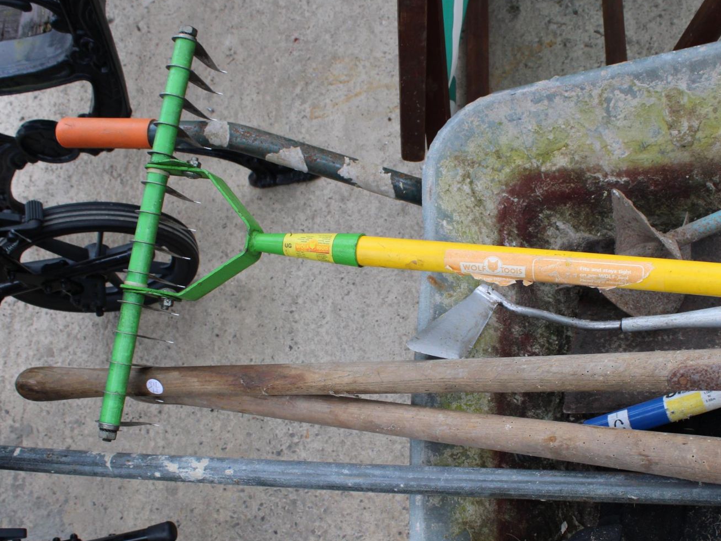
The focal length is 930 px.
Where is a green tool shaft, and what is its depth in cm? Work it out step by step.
Location: (147, 237)
Endpoints: (105, 438), (185, 37)
Size in the image = √((185 − 105)² + (438 − 37)²) = 409 px
Actual size ≈ 39.9 cm
Distance from the camera = focal length × actual size ÷ size in the image = 930 × 39.9 ÷ 409 = 90.7 cm
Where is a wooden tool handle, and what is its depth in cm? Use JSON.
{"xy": [630, 450], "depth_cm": 74.9}
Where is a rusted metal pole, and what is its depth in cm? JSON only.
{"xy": [378, 475], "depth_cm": 80.7}
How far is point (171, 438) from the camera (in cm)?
131.3
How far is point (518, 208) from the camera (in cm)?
96.2
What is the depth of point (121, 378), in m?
0.89
